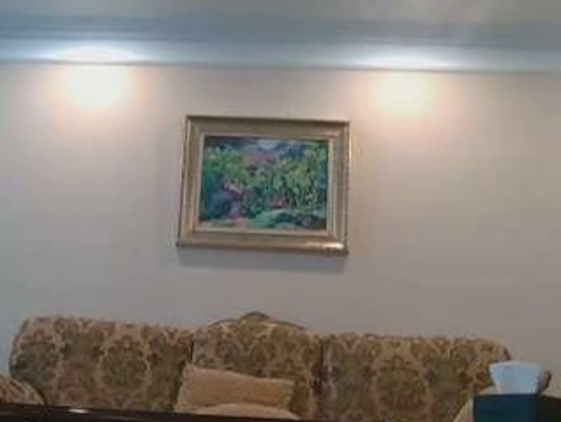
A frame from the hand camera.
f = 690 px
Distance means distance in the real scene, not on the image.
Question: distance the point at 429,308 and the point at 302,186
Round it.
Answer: 3 feet

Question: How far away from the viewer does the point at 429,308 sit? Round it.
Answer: 11 feet

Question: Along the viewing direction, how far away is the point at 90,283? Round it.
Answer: 10 feet

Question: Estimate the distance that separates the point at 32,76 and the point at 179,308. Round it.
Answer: 5 feet

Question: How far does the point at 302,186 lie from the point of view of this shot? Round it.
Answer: 11 feet

